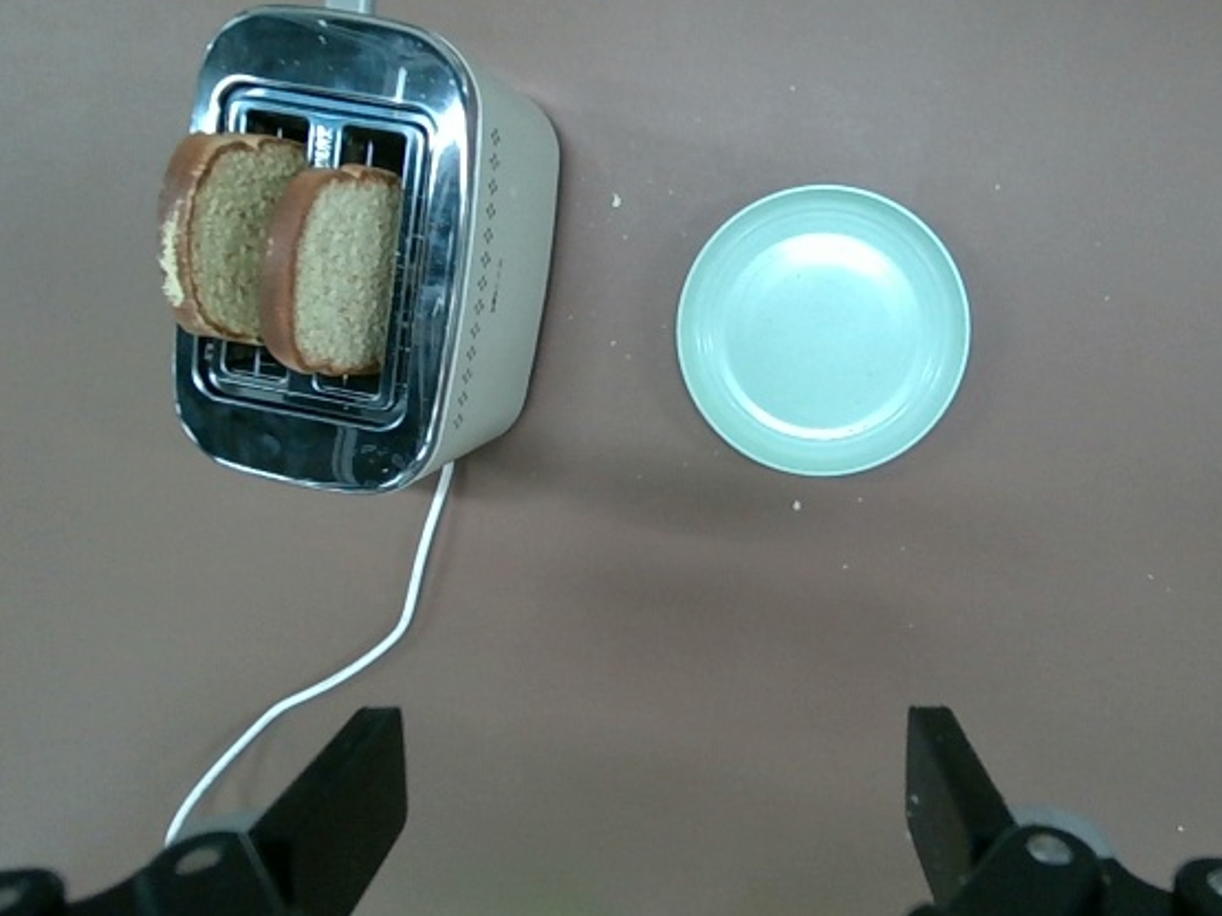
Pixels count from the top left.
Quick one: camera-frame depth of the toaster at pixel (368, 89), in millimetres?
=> Close to 426 mm.
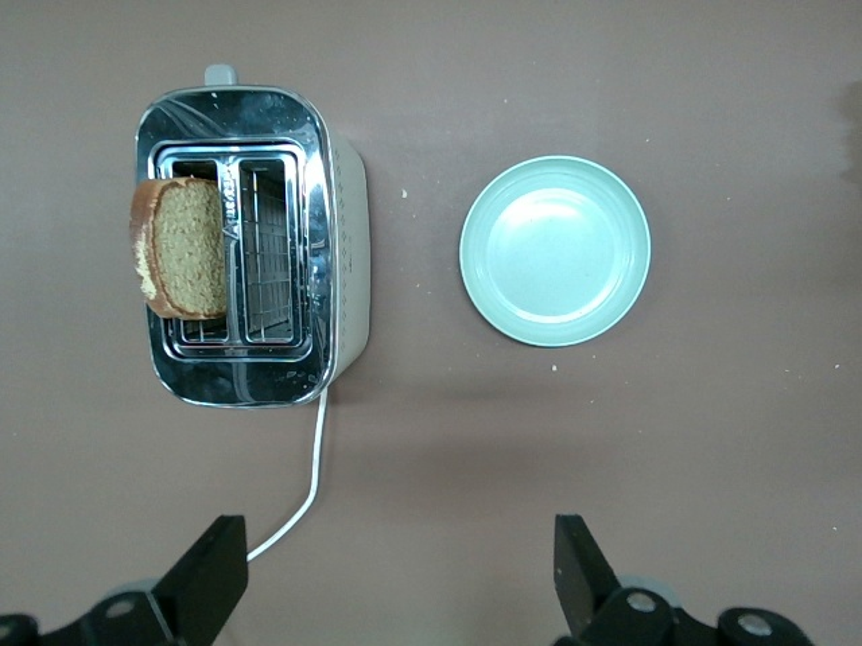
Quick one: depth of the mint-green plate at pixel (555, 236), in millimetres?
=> Close to 560 mm.
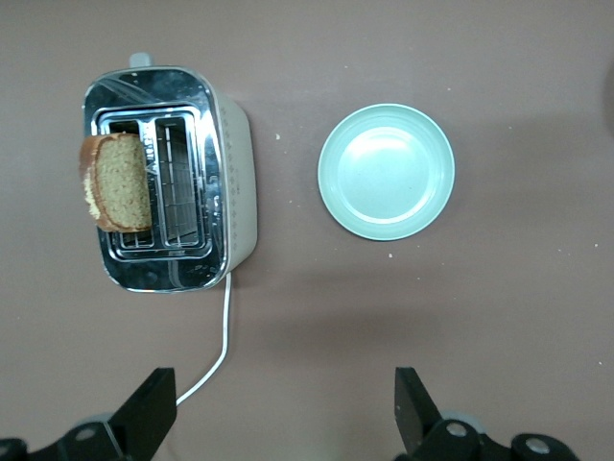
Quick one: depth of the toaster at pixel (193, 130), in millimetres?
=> Close to 395 mm.
